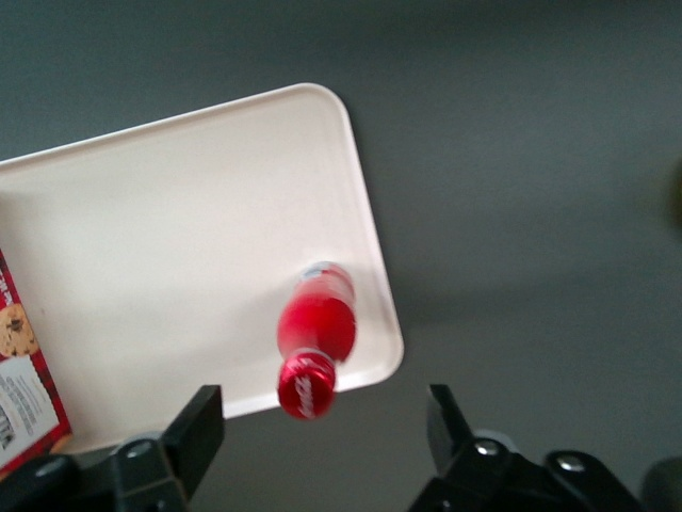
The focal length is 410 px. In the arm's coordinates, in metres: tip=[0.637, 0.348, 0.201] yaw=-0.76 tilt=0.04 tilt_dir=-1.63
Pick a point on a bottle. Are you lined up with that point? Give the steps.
Bottle: pixel (314, 340)
Spot straight below the gripper: (325, 329)
Error right in the picture ≈ -0.006 m
Error up in the picture ≈ -0.006 m
Picture right, in the arm's axes = (cos(yaw), sin(yaw)) = (cos(-0.76), sin(-0.76)) = (0.725, -0.689)
Picture up, in the arm's axes = (-sin(yaw), cos(yaw)) = (0.689, 0.725)
Move = error right * picture right + error up * picture up = -0.006 * (0.725, -0.689) + (-0.006) * (0.689, 0.725) = (-0.008, 0.000) m
Target = tip + move = (0.637, 0.348) + (-0.008, 0.000) = (0.629, 0.348) m
Length of the move = sqrt((-0.008)^2 + 0.000^2) = 0.008 m
Lined up (within 0.02 m)? 0.008 < 0.02, so yes
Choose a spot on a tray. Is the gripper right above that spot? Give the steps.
Tray: pixel (192, 244)
Spot straight below the gripper: (325, 329)
Error right in the picture ≈ -0.118 m
Error up in the picture ≈ 0.033 m
Picture right, in the arm's axes = (cos(yaw), sin(yaw)) = (cos(-0.76), sin(-0.76)) = (0.725, -0.689)
Picture up, in the arm's axes = (-sin(yaw), cos(yaw)) = (0.689, 0.725)
Move = error right * picture right + error up * picture up = -0.118 * (0.725, -0.689) + 0.033 * (0.689, 0.725) = (-0.063, 0.105) m
Target = tip + move = (0.637, 0.348) + (-0.063, 0.105) = (0.574, 0.453) m
Length of the move = sqrt((-0.063)^2 + 0.105^2) = 0.122 m
Lined up (within 0.02 m)? 0.122 >= 0.02, so no
